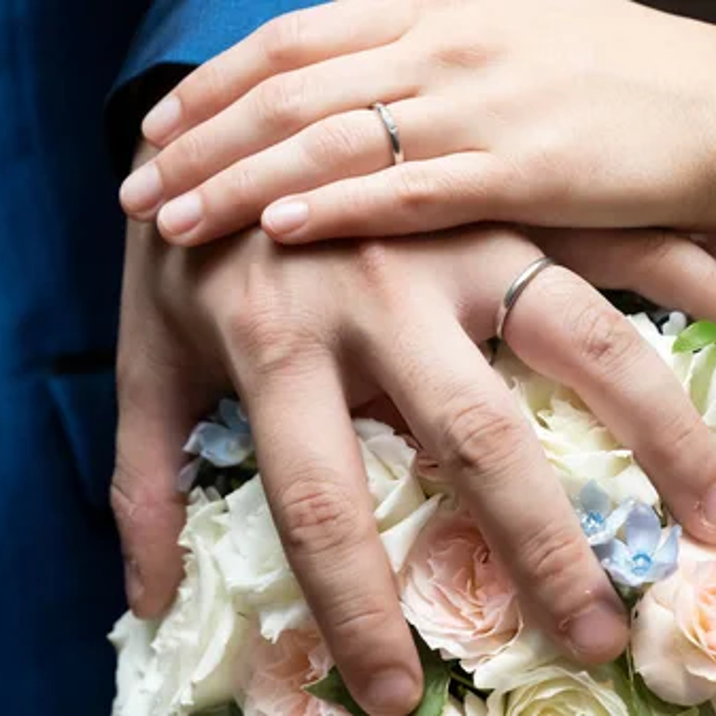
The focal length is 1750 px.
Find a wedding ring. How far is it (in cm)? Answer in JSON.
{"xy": [517, 292], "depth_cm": 41.7}
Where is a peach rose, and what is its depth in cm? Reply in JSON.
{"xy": [459, 591], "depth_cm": 40.3}
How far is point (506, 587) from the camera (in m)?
0.402
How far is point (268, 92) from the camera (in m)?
0.450
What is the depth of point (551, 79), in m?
0.440
